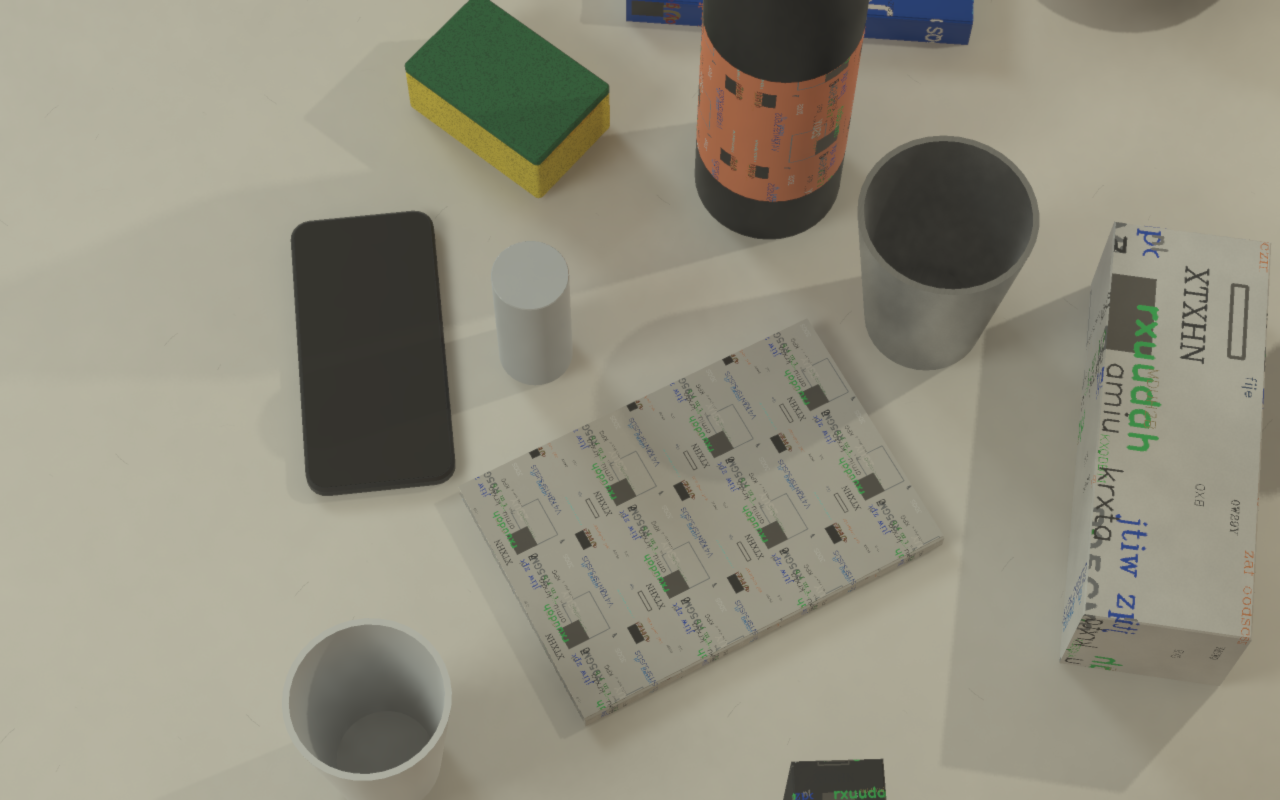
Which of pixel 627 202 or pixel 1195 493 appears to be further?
pixel 627 202

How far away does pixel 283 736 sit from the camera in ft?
3.766

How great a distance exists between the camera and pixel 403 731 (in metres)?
1.145

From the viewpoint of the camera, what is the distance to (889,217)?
1200 mm

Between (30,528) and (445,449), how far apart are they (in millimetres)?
205

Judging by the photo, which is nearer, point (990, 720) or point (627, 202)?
point (990, 720)

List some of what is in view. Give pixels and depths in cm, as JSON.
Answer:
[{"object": "book", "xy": [698, 519], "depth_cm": 118.5}, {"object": "cup", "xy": [943, 242], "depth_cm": 122.9}]

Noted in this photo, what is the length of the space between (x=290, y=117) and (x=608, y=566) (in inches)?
12.06

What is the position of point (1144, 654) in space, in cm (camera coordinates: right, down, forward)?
(23.4, 11.8, 113.7)

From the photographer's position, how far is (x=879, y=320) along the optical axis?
1.196m

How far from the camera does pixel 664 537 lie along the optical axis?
1.181m

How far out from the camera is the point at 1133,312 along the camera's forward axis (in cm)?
116.8

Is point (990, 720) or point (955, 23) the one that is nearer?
point (990, 720)

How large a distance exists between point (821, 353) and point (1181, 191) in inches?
8.46

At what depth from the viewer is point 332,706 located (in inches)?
43.99

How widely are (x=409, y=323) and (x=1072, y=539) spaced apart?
34.4 cm

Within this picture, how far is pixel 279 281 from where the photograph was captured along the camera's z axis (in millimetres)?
1249

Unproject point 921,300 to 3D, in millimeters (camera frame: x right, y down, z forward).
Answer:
(131, -46, 1140)
